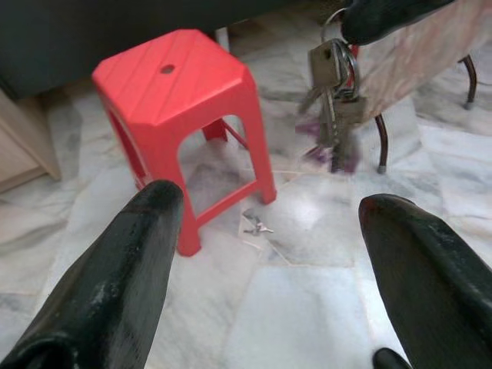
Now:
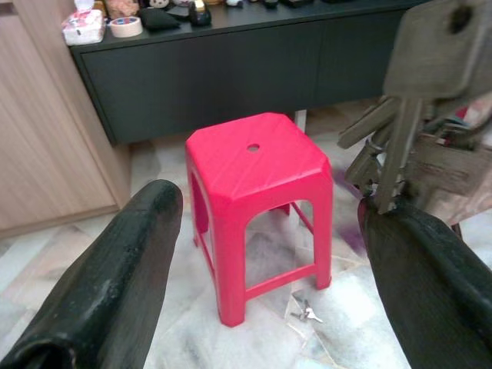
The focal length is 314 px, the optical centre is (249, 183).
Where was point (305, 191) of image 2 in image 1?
[229, 104]
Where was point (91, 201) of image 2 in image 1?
[9, 168]
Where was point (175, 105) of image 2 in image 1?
[76, 42]
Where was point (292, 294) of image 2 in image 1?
[242, 213]
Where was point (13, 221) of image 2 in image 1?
out of view
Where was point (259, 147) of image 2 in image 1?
[173, 67]
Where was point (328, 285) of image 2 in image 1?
[275, 198]
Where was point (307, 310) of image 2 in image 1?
[259, 225]
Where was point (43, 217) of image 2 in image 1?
out of view
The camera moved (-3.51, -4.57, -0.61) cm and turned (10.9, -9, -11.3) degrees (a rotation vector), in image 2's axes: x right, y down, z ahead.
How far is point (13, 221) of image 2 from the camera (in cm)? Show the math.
Match in image 1: out of view, so can't triangulate
Estimated depth ≈ 100.5 cm
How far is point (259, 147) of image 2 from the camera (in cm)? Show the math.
Match in image 1: (173, 67)
Lens distortion: small
With the camera's turn undone = (173, 67) rotated by (-10.9, 9, 11.3) degrees = (243, 126)
Shift in y = 126 − 147 = -21 px
Pixels from centre = 126 − 183 = -57 px
Depth = (focal length × move down − pixels from centre × move ahead) ÷ shift = (314 × (-4.57) − (-57) × (-0.61)) ÷ (-21) = (-1434.98 − 34.77) ÷ (-21) = -1469.75 ÷ (-21) = 70.0 cm
